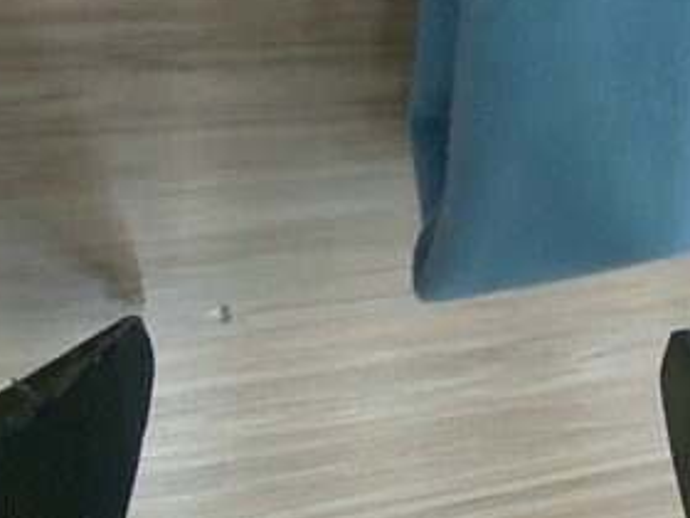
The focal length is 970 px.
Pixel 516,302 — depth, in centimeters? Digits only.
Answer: 18
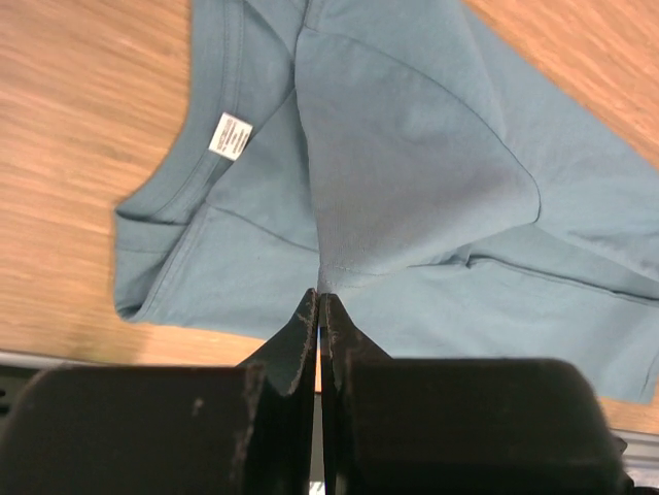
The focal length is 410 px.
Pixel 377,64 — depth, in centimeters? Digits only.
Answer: 28
